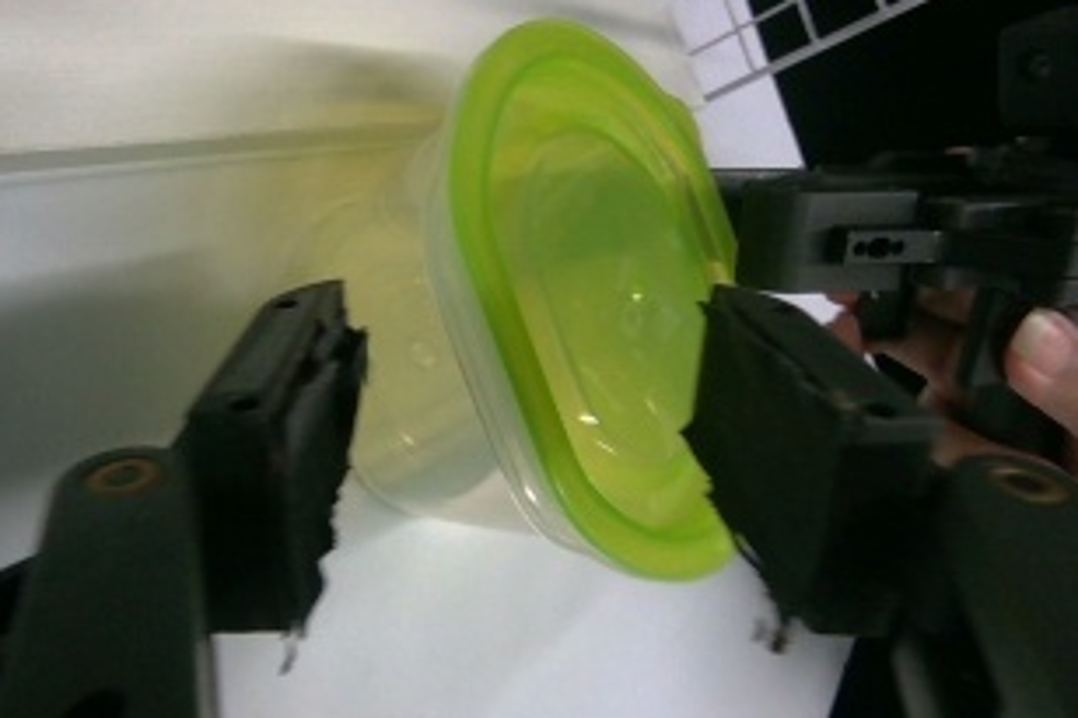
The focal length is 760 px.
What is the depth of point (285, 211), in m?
0.163
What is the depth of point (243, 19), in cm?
15.0
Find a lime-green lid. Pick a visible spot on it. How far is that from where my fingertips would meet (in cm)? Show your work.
Where the fingertips would meet: at (519, 369), depth: about 11.4 cm
Lime-green lid: at (586, 204), depth: about 14.7 cm
Forward = object depth - fingertip depth = 14.7 - 11.4 = 3.3 cm
Right of the fingertips: about 1.6 cm
Down from the fingertips: about -3.0 cm
Straight-line distance = sqrt(forward^2 + right^2 + down^2) = sqrt(3.3^2 + 1.6^2 + (-3.0)^2) = 4.7 cm
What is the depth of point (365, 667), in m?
0.149
